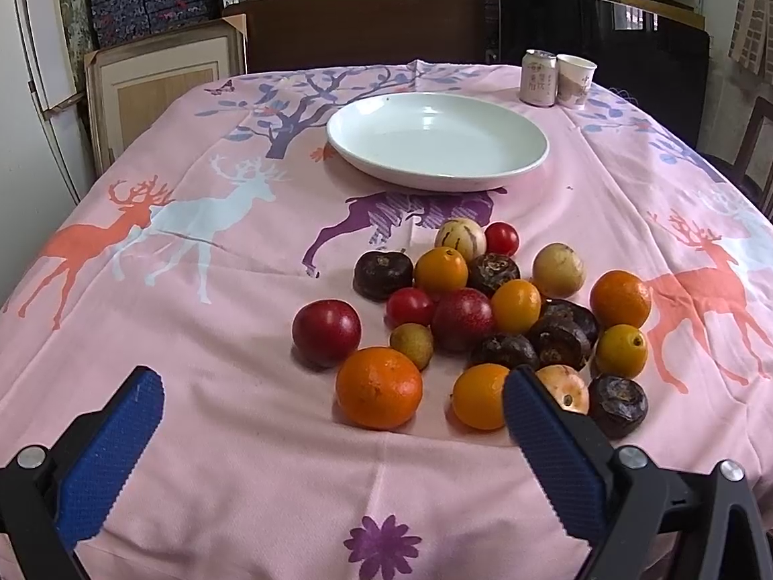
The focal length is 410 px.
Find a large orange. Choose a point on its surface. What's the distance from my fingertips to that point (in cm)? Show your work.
Where the fingertips would meet: at (330, 363), depth ≈ 13.1 cm
Large orange: at (380, 384), depth ≈ 19.5 cm
Forward = object depth − fingertip depth = 19.5 − 13.1 = 6.4 cm
Right of the fingertips ≈ 2.4 cm
Down from the fingertips ≈ 2.8 cm
Total distance = √(forward² + right² + down²) = √(6.4² + 2.4² + 2.8²) = 7.4 cm
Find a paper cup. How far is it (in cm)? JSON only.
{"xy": [574, 72], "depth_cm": 54.7}
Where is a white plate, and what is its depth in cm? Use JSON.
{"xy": [436, 141], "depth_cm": 47.7}
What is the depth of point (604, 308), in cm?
23.0
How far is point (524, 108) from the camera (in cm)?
59.0
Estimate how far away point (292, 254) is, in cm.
33.7
